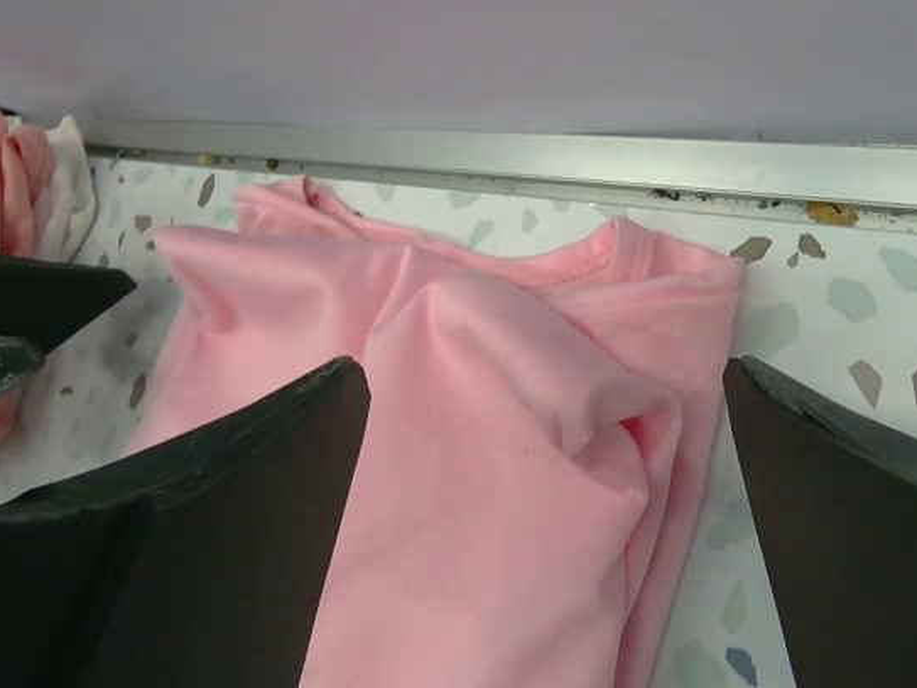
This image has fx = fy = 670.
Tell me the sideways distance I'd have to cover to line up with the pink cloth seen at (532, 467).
0.4 cm to the left

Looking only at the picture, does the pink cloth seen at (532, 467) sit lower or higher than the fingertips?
lower

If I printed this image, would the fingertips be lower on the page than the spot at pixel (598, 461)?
no

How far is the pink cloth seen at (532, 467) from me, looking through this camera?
21.2 cm

